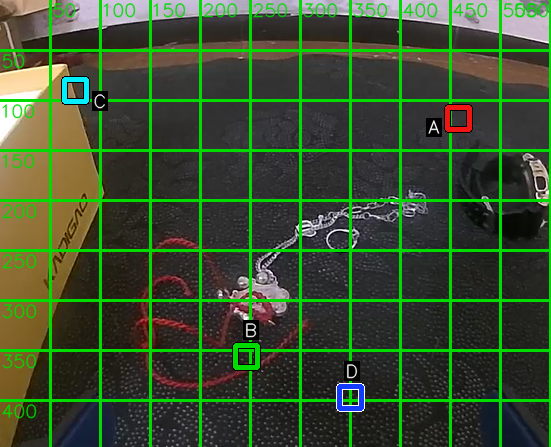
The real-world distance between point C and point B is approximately 0.36 meters.
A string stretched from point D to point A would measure 0.29 meters.
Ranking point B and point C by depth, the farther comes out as point C.
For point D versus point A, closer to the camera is point D.
